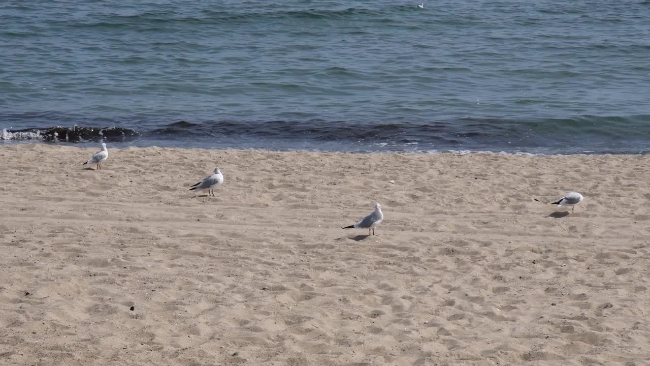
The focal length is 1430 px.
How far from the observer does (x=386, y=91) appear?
1484 inches

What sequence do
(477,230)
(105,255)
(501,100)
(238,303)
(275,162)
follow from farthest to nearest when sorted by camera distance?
1. (501,100)
2. (275,162)
3. (477,230)
4. (105,255)
5. (238,303)

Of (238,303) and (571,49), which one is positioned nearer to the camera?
(238,303)

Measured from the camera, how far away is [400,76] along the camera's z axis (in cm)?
4066

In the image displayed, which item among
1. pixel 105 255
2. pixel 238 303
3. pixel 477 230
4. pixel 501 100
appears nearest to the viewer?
pixel 238 303

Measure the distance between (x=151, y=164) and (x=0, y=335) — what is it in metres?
12.0

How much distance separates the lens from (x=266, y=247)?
51.8 feet

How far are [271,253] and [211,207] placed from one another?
3.47 meters

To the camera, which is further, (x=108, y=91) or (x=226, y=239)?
(x=108, y=91)

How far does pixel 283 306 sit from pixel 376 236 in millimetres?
4351

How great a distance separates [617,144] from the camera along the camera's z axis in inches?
1156

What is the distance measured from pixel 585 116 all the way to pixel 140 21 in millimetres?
26268

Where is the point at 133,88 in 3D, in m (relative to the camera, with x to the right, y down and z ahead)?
(-5.12, -2.53, 38.09)

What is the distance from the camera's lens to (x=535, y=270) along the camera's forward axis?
48.5 feet

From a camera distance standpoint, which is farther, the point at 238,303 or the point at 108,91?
the point at 108,91

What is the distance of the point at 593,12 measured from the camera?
190ft

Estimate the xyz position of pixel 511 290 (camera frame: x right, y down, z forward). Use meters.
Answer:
(1.79, 1.03, 13.66)

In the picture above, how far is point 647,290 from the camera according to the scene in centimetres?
1357

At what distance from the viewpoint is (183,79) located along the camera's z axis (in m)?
40.2

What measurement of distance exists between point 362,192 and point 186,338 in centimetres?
930

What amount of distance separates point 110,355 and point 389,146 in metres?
18.4

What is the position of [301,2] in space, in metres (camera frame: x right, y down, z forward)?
(-1.03, -7.82, 62.00)

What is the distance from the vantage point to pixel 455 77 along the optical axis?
4072cm
